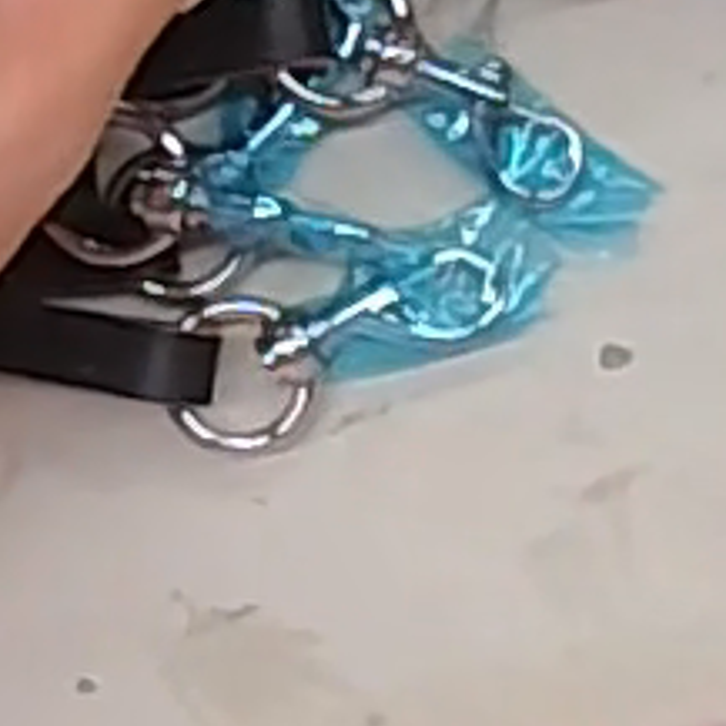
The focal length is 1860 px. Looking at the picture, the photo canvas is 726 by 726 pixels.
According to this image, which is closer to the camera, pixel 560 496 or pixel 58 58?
pixel 58 58

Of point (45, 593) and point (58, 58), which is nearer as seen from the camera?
point (58, 58)

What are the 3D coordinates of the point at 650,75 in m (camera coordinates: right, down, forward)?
(0.042, -0.041, 0.267)

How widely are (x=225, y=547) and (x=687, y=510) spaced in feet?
0.23

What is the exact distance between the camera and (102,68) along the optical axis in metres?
0.21

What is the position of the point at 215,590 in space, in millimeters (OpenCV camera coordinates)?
(-22, 34, 282)

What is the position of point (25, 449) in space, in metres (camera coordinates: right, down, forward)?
(-0.051, 0.013, 0.284)

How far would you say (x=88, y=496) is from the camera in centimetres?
28.3

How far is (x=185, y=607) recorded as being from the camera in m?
0.28

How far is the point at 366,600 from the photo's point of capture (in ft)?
0.92

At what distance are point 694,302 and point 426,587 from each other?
5.7 cm

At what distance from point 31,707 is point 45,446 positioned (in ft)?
0.13

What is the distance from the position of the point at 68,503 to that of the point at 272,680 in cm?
4.1

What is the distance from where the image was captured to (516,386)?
0.27 meters

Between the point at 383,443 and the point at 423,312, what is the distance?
0.069ft

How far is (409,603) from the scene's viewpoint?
0.28 metres

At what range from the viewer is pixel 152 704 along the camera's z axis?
0.28 metres

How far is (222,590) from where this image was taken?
0.925 feet

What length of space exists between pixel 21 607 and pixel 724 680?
10.6cm

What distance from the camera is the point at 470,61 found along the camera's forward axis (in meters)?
0.27
